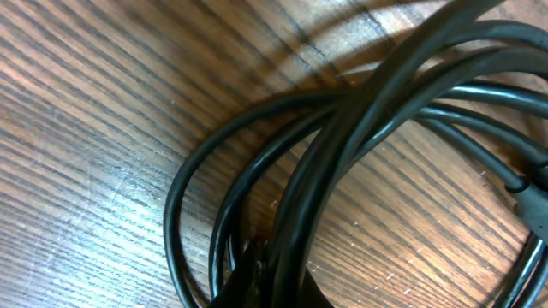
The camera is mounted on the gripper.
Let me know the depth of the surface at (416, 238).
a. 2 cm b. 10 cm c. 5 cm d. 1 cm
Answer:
b
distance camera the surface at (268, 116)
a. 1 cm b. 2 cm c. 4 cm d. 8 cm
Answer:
d
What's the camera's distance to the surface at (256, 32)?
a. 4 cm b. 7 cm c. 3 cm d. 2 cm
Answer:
b
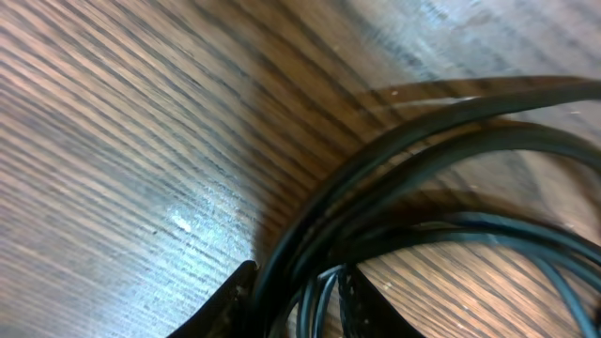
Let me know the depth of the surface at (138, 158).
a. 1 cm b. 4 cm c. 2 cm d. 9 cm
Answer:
d
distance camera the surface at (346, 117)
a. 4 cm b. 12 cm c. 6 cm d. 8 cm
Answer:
d
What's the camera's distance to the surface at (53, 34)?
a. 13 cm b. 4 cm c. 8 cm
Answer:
c
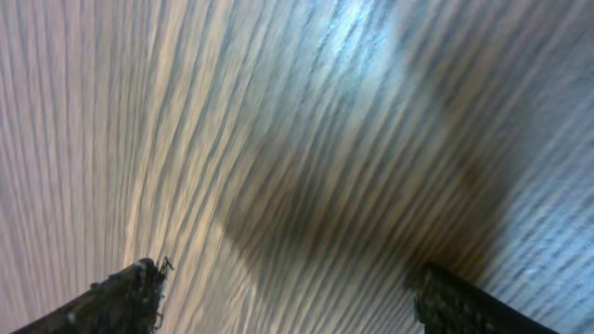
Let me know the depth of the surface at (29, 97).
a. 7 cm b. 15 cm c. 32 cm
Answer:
b
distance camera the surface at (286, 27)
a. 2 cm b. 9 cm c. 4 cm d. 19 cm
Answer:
b
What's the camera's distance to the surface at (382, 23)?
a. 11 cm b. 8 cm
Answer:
b
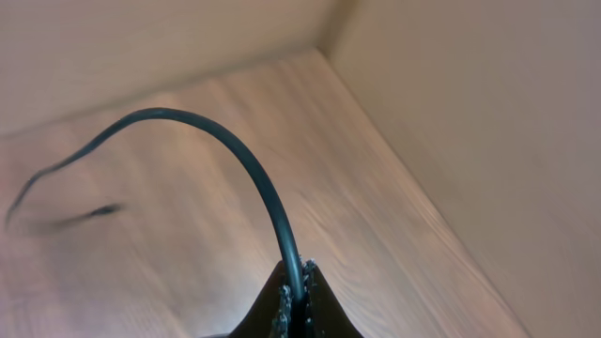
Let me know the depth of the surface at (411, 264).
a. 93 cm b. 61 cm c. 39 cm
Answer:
b
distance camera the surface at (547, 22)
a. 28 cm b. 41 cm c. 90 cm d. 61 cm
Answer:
b
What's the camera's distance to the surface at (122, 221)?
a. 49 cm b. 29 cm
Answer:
a
